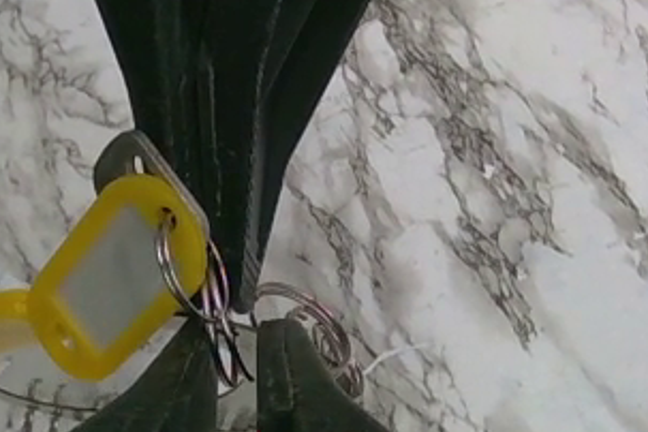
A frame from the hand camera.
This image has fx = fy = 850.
<question>Let's figure out how wide the yellow tag near column 99, row 298 is. (in mm) Answer in JSON.</question>
<answer>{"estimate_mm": 22}</answer>
